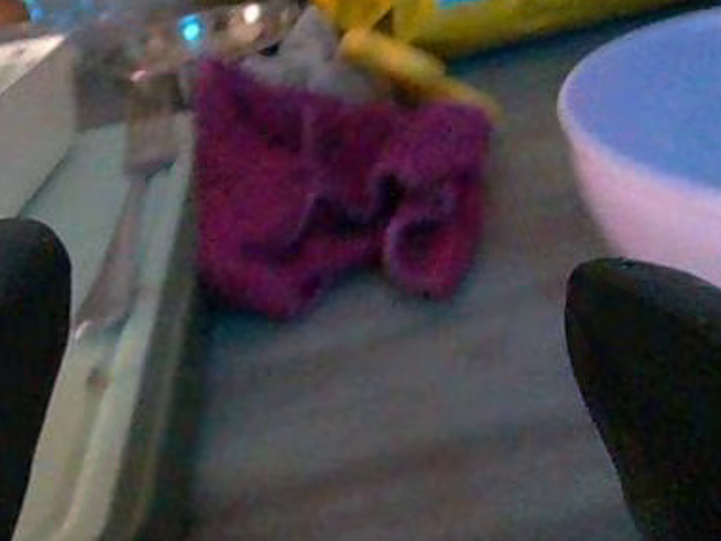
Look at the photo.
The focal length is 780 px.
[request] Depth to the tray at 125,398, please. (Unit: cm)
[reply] 19.1 centimetres
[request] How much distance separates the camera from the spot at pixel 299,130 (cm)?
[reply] 28.5 centimetres
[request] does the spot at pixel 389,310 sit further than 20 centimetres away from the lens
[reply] Yes
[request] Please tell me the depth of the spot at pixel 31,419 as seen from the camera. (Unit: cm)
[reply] 8.5 centimetres
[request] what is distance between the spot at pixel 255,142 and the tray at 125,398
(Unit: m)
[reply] 0.121 metres
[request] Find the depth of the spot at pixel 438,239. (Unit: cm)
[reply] 25.3 centimetres
